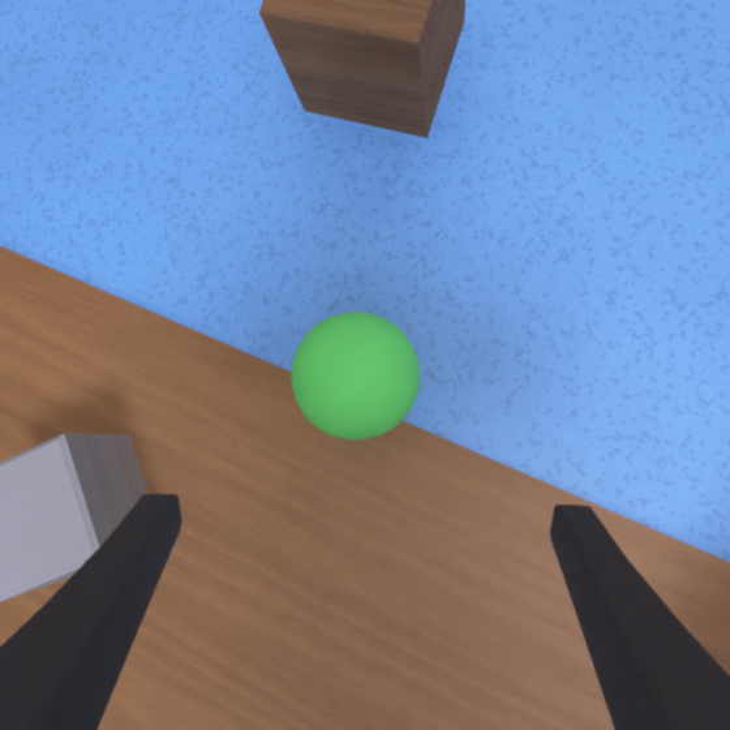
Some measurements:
Input: If you stretched a string from the ball near (355,376) straight to the cube near (63,506), how long would it be (centimetres)? A rough figure will do.
Output: 9 centimeters
Input: How far away does the block near (368,56) sit from the point where this was shot (centimetres)? A rough figure will do.
Output: 17 centimeters
Input: What's the distance to pixel (498,565) from the camera position (centimetres)? A rough figure will do.
Output: 19 centimeters
